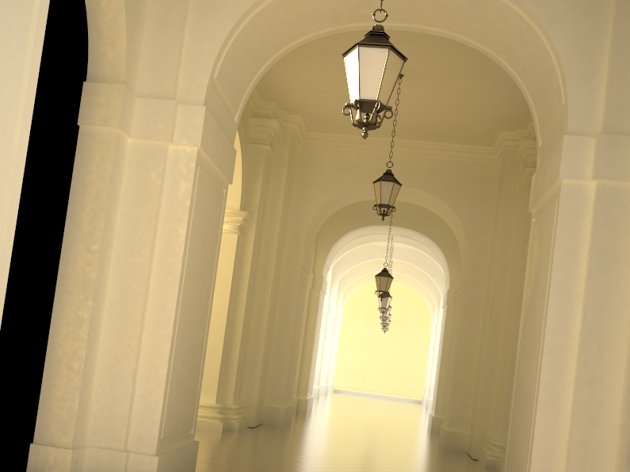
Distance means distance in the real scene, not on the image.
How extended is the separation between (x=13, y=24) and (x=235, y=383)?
34.4 feet

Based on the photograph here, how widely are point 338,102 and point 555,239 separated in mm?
7940

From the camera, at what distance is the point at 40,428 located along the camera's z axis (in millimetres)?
6450

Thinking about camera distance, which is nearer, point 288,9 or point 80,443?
point 80,443

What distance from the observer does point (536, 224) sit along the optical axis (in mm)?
7783

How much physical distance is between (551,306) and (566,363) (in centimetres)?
55

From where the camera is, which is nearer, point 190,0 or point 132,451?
point 132,451

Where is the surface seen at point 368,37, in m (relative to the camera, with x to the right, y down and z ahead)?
(0.40, -1.48, 5.46)

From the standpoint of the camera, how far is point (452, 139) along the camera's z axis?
50.0 ft

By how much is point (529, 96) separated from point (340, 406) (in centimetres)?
1803

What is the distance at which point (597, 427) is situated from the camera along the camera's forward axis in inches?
245

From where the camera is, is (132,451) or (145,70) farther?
(145,70)

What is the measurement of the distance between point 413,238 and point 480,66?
985 centimetres

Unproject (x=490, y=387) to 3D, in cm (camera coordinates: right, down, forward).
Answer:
(349, 302, 1365)

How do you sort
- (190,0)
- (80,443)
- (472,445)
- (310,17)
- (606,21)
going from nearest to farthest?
(80,443), (606,21), (190,0), (310,17), (472,445)

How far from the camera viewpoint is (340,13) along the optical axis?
837 cm

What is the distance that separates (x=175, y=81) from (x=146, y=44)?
1.66 ft

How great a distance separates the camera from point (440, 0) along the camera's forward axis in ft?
25.9

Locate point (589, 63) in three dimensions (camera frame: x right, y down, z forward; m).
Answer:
(2.62, -1.63, 6.97)

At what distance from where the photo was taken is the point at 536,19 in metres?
7.14

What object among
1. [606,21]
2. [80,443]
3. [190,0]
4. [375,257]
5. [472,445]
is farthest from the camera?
[375,257]

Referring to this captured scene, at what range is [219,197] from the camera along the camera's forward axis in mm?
8249

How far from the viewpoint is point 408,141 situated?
51.2ft
